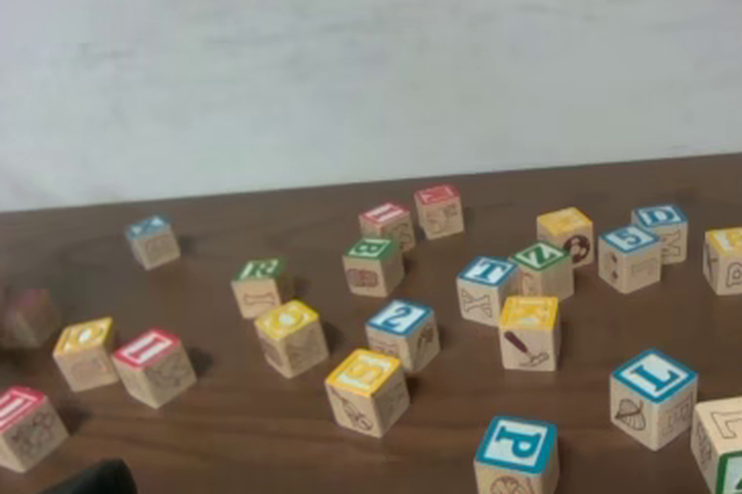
If this photo were printed on thin paper and viewed through the back against a light, would the yellow block at column 527, row 310 appear to the right or left of the yellow-faced cube at column 363, row 384?
a) left
b) right
a
Is it accurate to tell a viewer of this photo that the yellow-faced cube at column 363, row 384 sits on the left side of the yellow block at column 527, row 310?
a) no
b) yes
b
